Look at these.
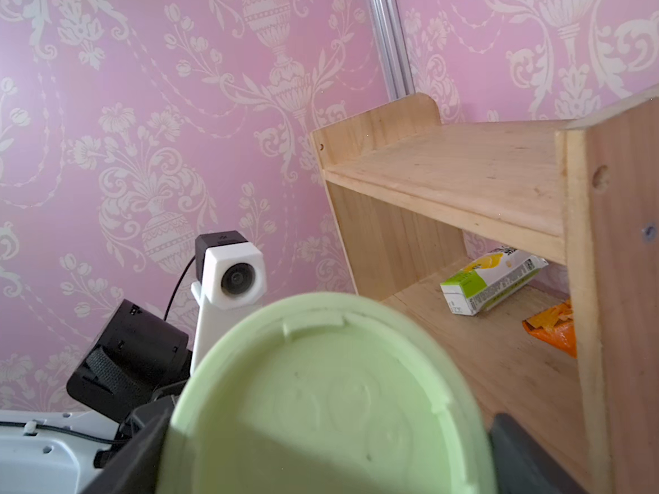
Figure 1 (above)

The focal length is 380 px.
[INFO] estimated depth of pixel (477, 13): 51.1 cm
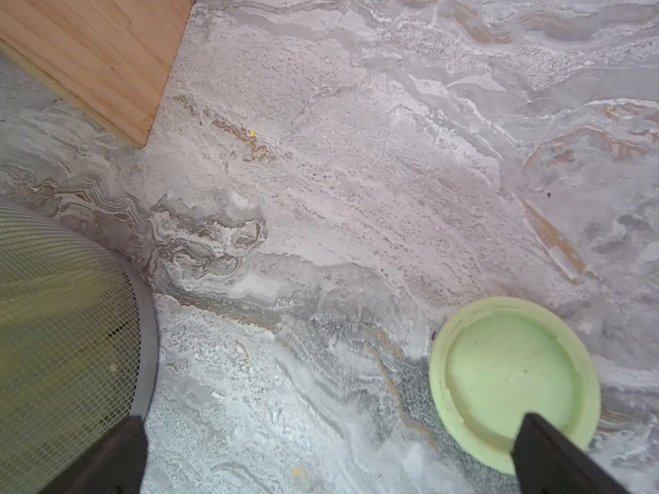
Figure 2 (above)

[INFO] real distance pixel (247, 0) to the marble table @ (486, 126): 24.8 cm
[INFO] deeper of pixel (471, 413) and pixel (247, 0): pixel (247, 0)
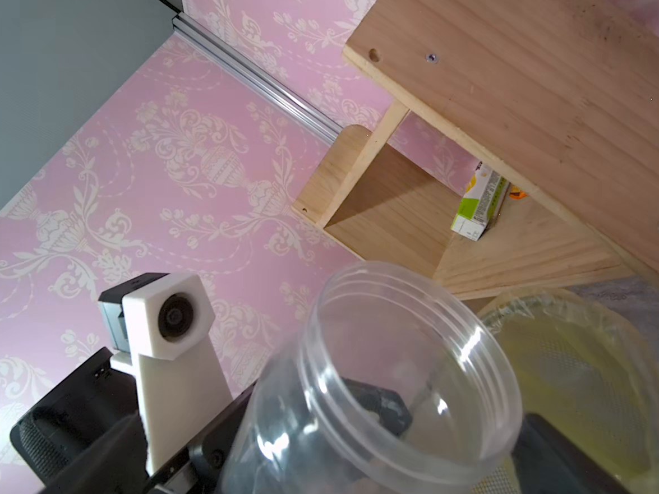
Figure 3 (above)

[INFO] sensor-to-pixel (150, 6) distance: 85.6 cm
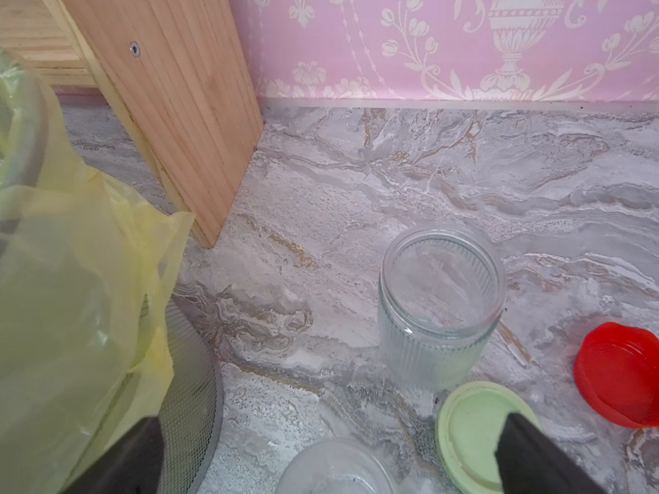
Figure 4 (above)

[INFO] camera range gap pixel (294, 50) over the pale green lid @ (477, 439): 21.9 cm
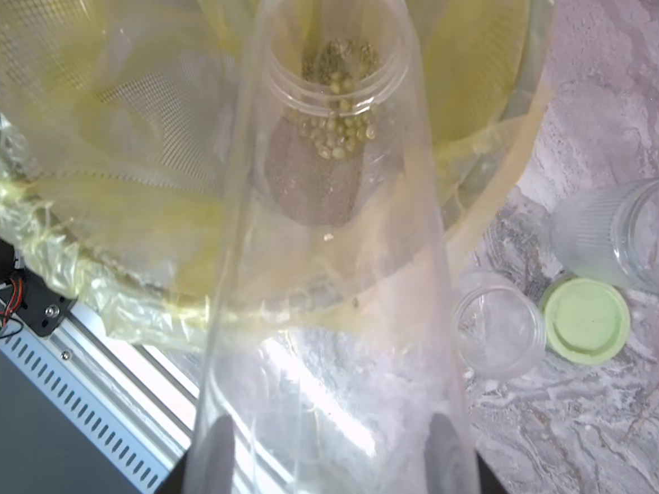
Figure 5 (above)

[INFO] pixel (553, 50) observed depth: 37.9 cm
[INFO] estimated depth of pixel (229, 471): 7.9 cm
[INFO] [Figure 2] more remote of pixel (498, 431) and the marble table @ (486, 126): the marble table @ (486, 126)
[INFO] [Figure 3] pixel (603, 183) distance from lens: 28.7 cm
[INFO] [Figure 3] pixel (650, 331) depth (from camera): 49.9 cm
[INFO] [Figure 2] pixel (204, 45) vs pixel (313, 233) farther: pixel (204, 45)
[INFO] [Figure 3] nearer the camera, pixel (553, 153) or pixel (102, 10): pixel (553, 153)
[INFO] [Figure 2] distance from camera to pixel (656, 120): 22.6 cm
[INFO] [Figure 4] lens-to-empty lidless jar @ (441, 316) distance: 22.6 cm
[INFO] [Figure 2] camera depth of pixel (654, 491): 18.5 cm
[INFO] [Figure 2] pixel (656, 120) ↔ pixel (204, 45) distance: 34.9 cm
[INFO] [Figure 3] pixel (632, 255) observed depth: 28.0 cm
